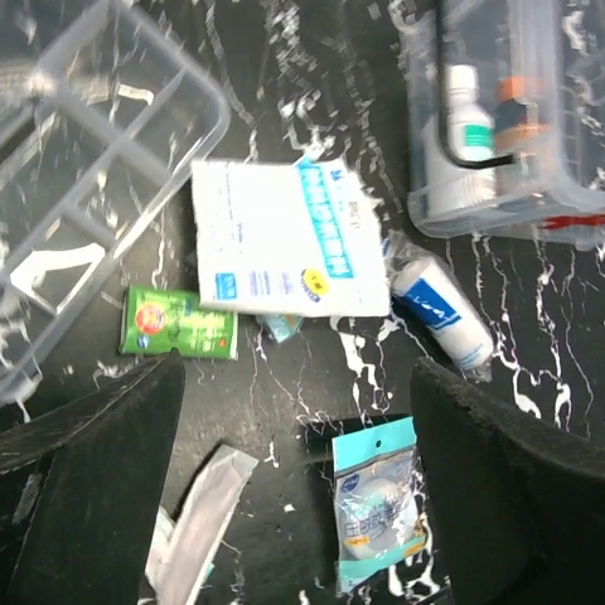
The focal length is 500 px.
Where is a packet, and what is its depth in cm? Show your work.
Pixel: (380, 530)
Edge pixels: (375, 426), (382, 568)
Span in pixels = √((382 − 375)² + (568 − 426)²) = 142 px
True span ≈ 8.6 cm
Distance = focal length × true span ÷ span in pixels = 500 × 8.6 ÷ 142 = 30.3 cm
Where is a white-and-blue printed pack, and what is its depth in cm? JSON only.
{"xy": [288, 232], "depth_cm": 27.7}
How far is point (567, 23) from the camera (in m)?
0.438
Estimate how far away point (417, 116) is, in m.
0.357
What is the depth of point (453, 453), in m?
0.108
